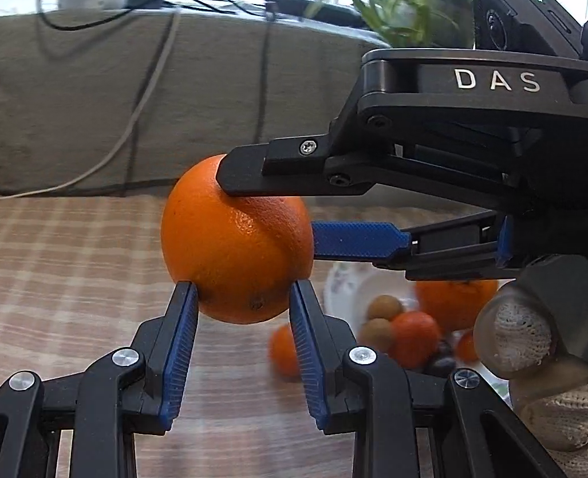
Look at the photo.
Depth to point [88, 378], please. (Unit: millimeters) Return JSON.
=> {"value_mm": 65}
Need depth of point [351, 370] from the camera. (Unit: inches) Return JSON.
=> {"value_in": 3.1}
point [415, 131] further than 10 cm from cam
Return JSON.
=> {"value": false}
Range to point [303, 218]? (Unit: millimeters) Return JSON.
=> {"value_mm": 130}
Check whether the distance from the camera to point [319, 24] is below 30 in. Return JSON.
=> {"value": true}
